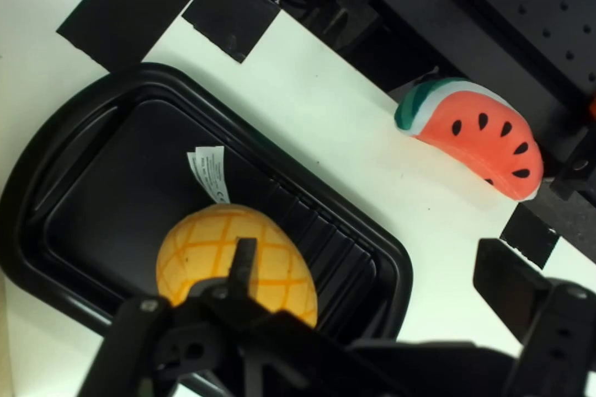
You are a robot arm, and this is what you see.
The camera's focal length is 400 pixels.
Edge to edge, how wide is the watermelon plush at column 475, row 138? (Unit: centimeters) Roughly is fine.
5

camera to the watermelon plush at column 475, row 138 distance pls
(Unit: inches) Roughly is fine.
11

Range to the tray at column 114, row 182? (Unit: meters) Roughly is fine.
0.26

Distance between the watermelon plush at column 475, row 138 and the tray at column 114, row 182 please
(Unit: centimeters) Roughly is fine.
24

